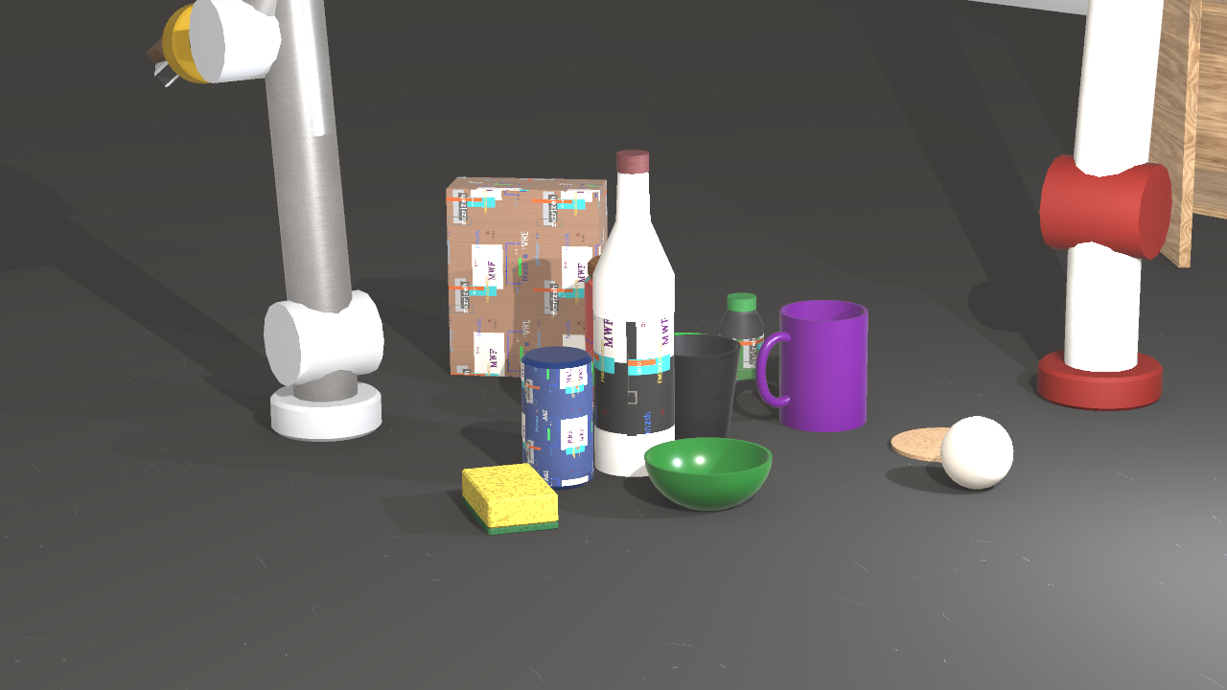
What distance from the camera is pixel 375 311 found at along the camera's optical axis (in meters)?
2.789

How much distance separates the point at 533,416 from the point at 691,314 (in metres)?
0.673

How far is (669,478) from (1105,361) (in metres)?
0.568

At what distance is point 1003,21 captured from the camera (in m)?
5.430

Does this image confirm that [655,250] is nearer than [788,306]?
Yes

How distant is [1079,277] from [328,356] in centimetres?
75.7

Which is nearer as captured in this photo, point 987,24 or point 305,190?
point 305,190

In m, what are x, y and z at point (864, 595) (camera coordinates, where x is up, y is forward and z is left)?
(-0.207, 2.337, -0.207)

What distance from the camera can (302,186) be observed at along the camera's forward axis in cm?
274.6

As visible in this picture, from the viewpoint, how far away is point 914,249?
356.0cm

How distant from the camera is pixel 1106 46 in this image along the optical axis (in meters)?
2.811

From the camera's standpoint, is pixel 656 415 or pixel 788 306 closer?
pixel 656 415

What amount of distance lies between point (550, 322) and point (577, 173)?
108.8cm

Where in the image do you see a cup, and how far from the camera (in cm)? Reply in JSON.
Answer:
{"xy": [705, 384], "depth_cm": 271.9}

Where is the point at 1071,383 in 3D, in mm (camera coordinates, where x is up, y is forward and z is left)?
(-39, 2855, -461)

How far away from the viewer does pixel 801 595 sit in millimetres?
2338

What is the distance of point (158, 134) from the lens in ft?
14.310

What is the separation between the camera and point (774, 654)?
7.250 feet
